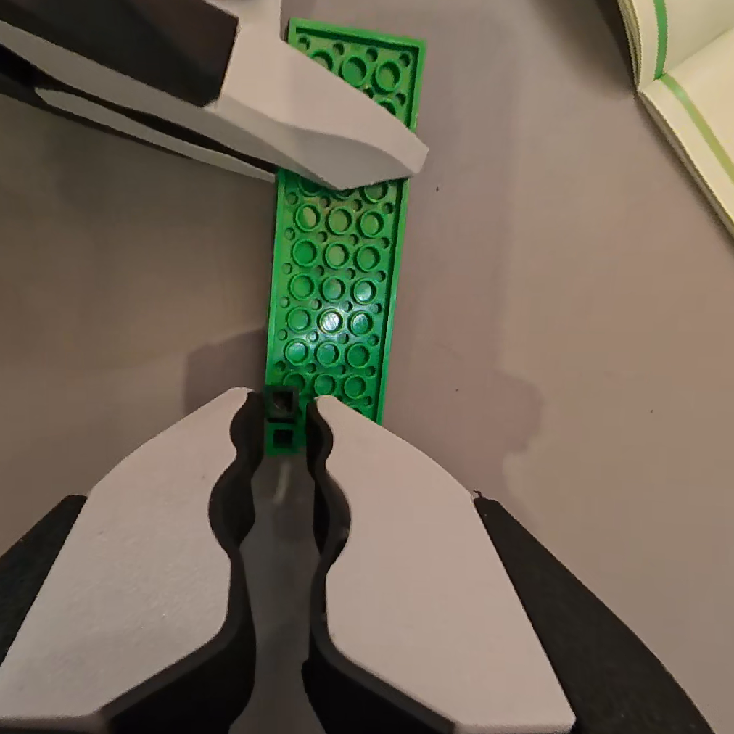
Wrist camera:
Query: How far are the spot at pixel (212, 180) and the spot at pixel (53, 100) from each other?
A) 3.0 in B) 5.3 in C) 1.7 in
Result: C
Query: How much farther into the scene does the spot at pixel (212, 180) lie than the spot at pixel (162, 688)?
A) 4.3 in B) 2.1 in
Result: A
Query: How far away does the spot at pixel (410, 523) sit from the point where this was shot?
A) 5.8 in B) 3.5 in
Result: B
Query: Estimate the extra distance from the camera to the spot at pixel (721, 438) compared with the spot at pixel (388, 532).
A) 1.6 in B) 3.0 in
Result: B
Query: I want to know how far the spot at pixel (268, 360) is from the camera.
A) 22.8 in B) 11.5 in C) 5.8 in D) 45.2 in
Result: C
Query: Report the depth value at the spot at pixel (53, 100).
A) 5.7 in B) 11.4 in C) 22.8 in
Result: A
Query: what is distance between the spot at pixel (410, 523) and the spot at pixel (268, 360)
A) 1.0 in B) 2.8 in C) 1.7 in D) 0.6 in
Result: B
Query: Say how far the spot at pixel (721, 438) is from the spot at pixel (388, 532).
A) 2.5 in B) 0.8 in C) 4.5 in D) 1.4 in
Result: C
